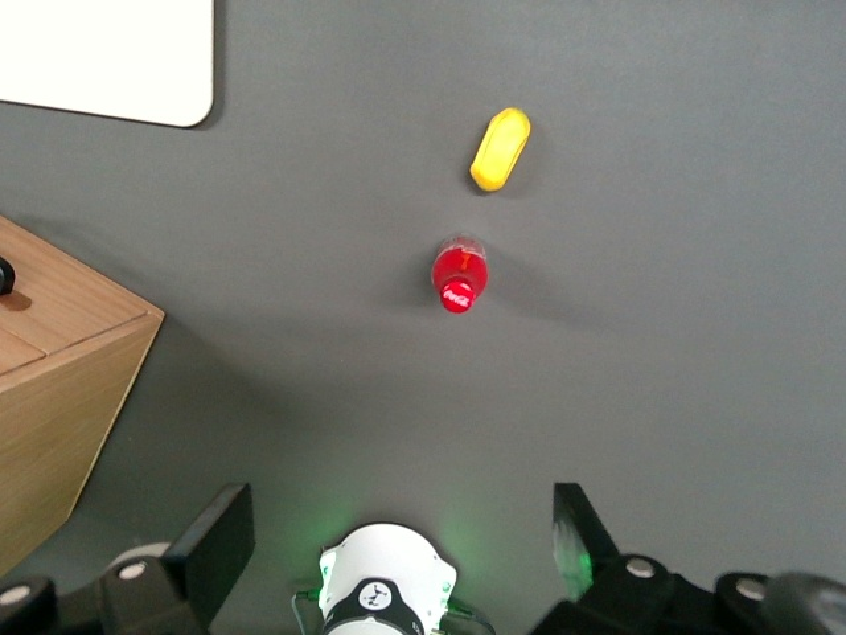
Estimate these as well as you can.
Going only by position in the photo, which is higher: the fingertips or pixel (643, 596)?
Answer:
The fingertips.
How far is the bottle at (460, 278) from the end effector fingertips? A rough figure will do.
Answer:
27 centimeters.
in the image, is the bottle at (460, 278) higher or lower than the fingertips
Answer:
Higher.
